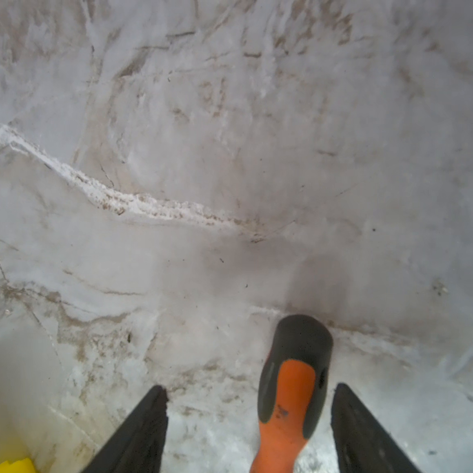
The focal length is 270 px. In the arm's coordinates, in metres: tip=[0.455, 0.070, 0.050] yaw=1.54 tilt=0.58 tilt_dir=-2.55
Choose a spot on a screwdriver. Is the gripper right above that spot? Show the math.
Screwdriver: pixel (292, 386)
Where the gripper would land: (262, 385)
Offset right in the image ≈ 0.012 m
Offset up in the image ≈ 0.002 m
Image right, in the arm's axes = (cos(yaw), sin(yaw)) = (cos(1.54), sin(1.54)) = (0.031, 1.000)
Image up, in the arm's axes = (-sin(yaw), cos(yaw)) = (-1.000, 0.031)
Move = offset right · image right + offset up · image up = 0.012 · (0.031, 1.000) + 0.002 · (-1.000, 0.031) = (-0.002, 0.012) m
Goal = tip + move = (0.455, 0.070) + (-0.002, 0.012) = (0.453, 0.082) m
Length of the move = √((-0.002)² + 0.012²) = 0.012 m
Lined up (within 0.02 m)? 0.012 < 0.02, so yes
